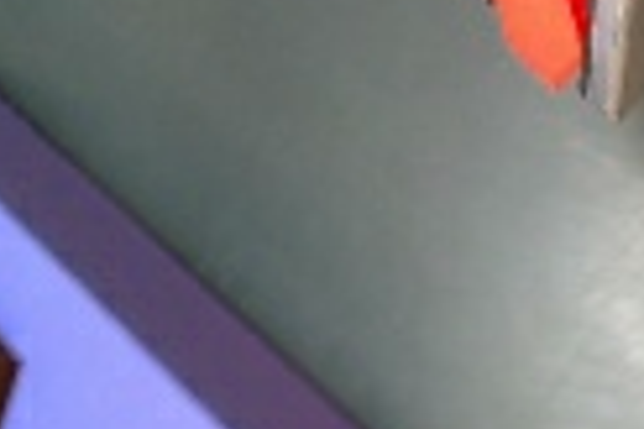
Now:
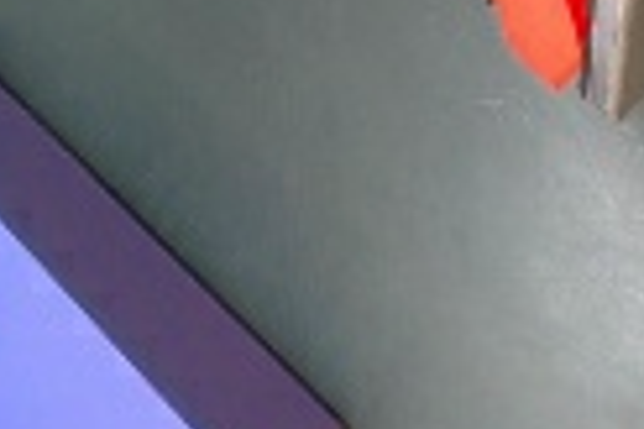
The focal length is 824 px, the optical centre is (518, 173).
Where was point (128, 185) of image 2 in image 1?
[182, 241]
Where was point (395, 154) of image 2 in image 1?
[467, 200]
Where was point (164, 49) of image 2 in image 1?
[222, 102]
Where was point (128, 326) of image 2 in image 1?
[201, 381]
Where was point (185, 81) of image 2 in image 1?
[244, 133]
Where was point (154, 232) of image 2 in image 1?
[210, 289]
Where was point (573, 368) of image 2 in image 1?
out of view
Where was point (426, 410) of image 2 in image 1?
out of view
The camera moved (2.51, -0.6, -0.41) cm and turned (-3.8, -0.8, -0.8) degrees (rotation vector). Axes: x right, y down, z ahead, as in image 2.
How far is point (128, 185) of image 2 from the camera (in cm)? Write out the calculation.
Same point in image 1: (182, 241)
Lens distortion: small, but non-square pixels can throw off triangulation
Depth by eye ≈ 28.1 cm
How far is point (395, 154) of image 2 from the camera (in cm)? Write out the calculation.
Same point in image 1: (467, 200)
Lens distortion: small
With the camera's turn undone = (467, 200) rotated by (3.8, 0.8, 0.8) degrees = (479, 145)
Parallax in x = 479 - 395 = 84 px
Pixels from centre = 479 - 518 = -39 px
Depth = (focal length · move right - pixels from centre · move ahead) / parallax = (824 · 2.51 - (-39) · (-0.41)) / 84 = (2068.24 - 15.99) / 84 = 2052.25 / 84 = 24.4 cm
